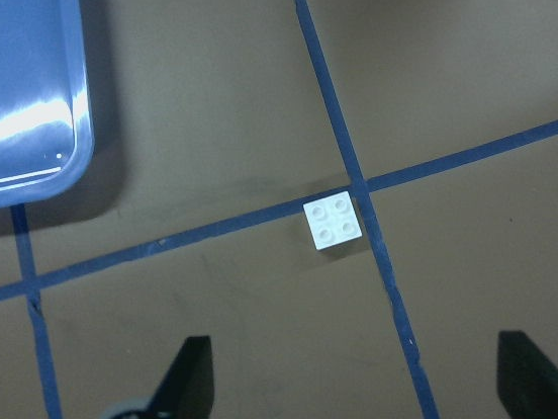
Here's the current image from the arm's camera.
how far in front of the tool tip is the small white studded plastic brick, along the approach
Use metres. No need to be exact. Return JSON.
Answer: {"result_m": 0.15}
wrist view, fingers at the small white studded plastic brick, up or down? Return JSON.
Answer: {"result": "up"}
